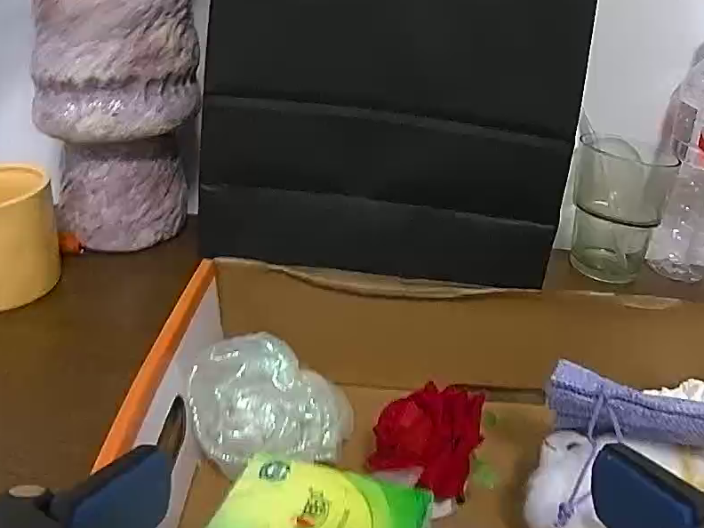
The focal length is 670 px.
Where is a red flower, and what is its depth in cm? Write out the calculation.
Location: (431, 435)
Edge pixels: (378, 417), (475, 452)
Size in pixels = sqrt((475 - 378)^2 + (452 - 417)^2) = 103 px
Physical size: about 4.5 cm
Distance = focal length * physical size / size in pixels = 670 * 4.5 / 103 = 29.3 cm
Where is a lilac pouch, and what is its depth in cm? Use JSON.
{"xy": [687, 421], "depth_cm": 24.5}
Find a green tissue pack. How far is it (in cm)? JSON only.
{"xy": [320, 527], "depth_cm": 20.0}
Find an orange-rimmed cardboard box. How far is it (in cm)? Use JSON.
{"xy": [156, 376], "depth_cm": 25.4}
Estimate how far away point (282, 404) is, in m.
0.28
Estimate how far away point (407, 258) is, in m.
0.47
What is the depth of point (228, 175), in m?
0.45
